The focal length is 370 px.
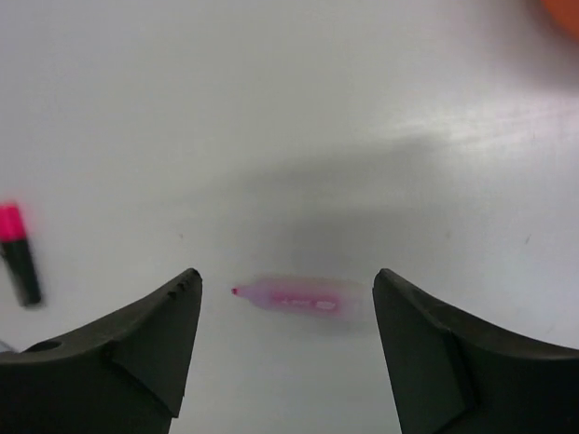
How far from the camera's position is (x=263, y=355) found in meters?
0.295

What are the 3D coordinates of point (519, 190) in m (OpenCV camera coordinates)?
(0.135, -0.016, 0.212)

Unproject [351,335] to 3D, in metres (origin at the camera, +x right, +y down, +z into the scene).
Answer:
(0.045, 0.086, 0.265)

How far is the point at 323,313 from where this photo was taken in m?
0.270

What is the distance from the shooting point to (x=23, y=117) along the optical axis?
0.345 metres

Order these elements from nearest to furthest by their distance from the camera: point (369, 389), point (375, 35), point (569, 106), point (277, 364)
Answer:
point (569, 106) < point (375, 35) < point (369, 389) < point (277, 364)

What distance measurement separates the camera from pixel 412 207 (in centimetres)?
23.6

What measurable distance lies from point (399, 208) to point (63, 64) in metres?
0.307

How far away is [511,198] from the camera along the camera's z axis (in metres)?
0.215

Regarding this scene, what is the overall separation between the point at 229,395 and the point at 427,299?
0.263 metres

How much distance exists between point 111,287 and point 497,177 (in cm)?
33.0

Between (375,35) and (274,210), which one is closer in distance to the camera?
(375,35)

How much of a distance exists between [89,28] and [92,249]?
191mm

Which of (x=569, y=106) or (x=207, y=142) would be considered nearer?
(x=569, y=106)

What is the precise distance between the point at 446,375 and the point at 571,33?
207 mm

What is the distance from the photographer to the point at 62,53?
31.5 cm

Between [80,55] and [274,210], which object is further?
[80,55]

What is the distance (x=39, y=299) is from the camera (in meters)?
0.371

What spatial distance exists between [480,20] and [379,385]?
24.4 cm

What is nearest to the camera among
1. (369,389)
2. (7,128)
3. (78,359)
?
(78,359)

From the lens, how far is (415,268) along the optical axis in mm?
241

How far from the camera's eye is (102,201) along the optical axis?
0.329 m

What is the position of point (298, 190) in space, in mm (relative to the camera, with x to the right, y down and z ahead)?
(7, -19, 261)
